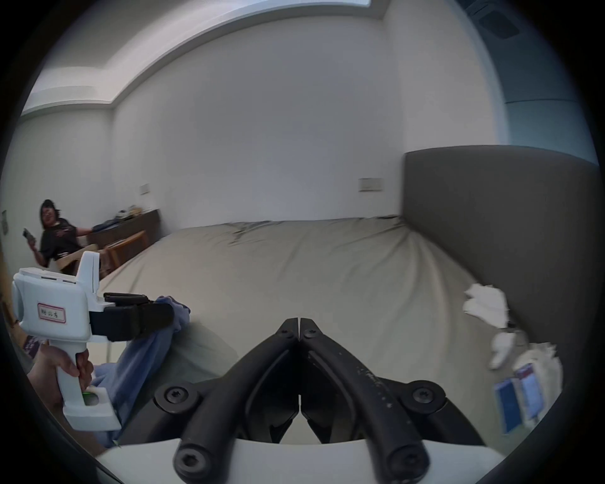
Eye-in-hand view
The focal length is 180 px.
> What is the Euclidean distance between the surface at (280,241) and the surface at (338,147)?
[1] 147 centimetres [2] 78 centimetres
[2] 78 centimetres
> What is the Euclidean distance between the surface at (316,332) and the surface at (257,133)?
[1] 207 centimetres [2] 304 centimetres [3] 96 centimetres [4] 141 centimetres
[4] 141 centimetres
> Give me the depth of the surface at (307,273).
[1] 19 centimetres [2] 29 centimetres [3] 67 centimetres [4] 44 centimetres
[3] 67 centimetres
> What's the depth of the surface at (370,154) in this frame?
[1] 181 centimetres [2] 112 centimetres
[2] 112 centimetres
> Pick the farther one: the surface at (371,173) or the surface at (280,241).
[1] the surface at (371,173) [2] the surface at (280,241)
[1] the surface at (371,173)
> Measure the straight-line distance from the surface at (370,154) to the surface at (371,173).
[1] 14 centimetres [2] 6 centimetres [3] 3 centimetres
[1] 14 centimetres
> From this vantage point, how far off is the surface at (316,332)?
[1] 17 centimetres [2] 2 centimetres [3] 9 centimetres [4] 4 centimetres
[3] 9 centimetres
